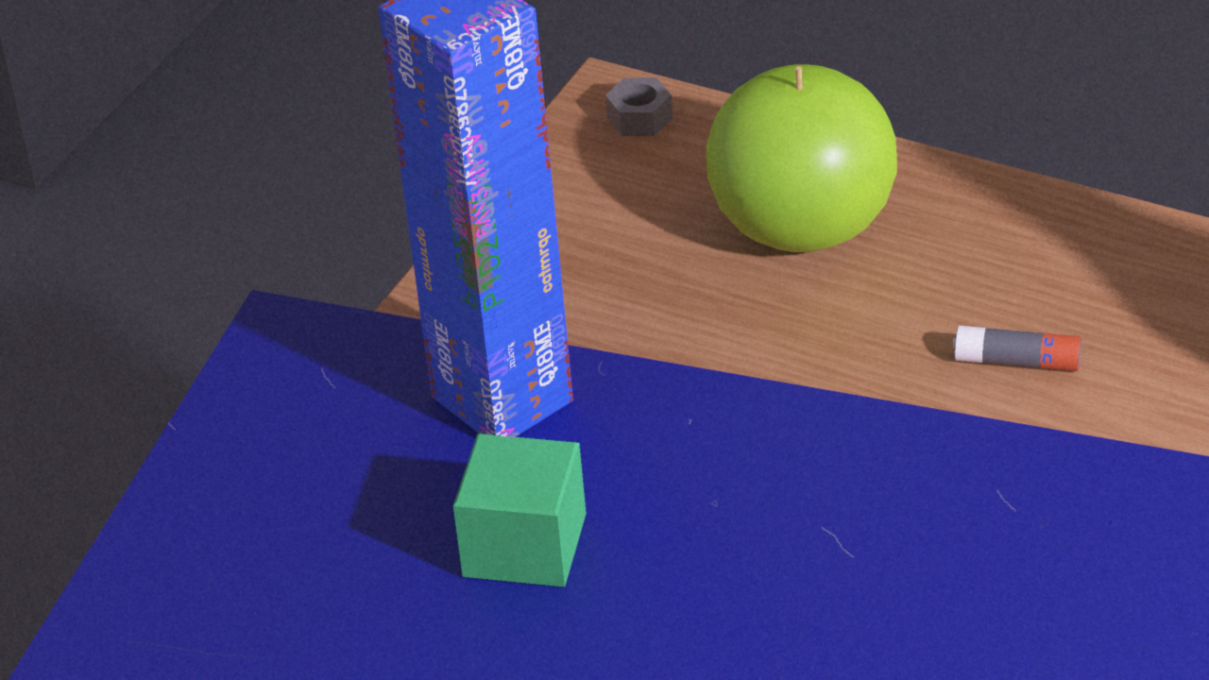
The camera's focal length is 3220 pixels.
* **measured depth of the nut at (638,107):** 1.4m.
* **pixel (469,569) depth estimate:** 1.2m.
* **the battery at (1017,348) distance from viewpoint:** 1.3m.
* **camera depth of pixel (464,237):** 1.2m.
